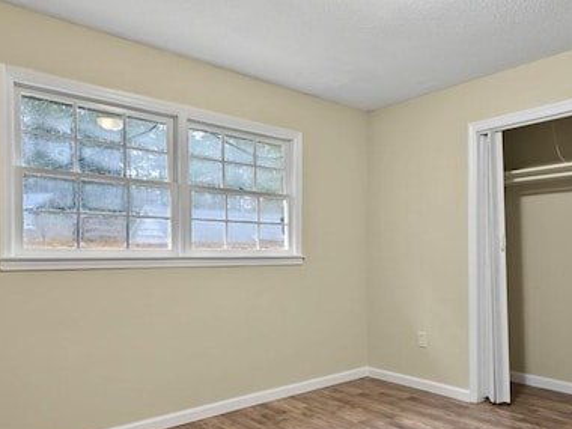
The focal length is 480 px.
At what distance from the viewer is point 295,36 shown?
126 inches

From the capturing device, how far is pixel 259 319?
12.8ft

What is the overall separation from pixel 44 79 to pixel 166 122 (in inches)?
30.3

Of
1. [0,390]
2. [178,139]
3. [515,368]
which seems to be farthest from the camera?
[515,368]

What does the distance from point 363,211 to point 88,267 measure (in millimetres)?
2535

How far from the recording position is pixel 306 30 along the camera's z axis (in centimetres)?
310

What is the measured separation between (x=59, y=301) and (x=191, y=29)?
6.06 feet

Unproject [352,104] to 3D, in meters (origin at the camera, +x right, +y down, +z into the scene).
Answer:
(0.65, -1.03, 4.55)

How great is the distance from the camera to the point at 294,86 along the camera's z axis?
4143 millimetres

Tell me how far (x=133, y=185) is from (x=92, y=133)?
0.40 meters

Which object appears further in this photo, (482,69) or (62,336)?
(482,69)

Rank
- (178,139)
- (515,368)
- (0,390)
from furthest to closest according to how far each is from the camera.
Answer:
(515,368) > (178,139) > (0,390)

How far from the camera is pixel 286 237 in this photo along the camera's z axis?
4.19 m

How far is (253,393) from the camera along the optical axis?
12.4ft

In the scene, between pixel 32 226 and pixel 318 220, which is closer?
pixel 32 226

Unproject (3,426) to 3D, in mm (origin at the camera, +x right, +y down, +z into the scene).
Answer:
(-1534, 1176, 2817)

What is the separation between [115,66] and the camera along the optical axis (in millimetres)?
3340

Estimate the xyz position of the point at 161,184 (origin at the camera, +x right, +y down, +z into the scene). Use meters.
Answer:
(-0.84, -0.20, 3.49)

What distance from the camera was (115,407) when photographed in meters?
3.18

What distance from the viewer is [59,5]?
2.97 meters

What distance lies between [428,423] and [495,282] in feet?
4.09

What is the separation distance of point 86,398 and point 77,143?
1572mm

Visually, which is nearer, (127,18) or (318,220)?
(127,18)
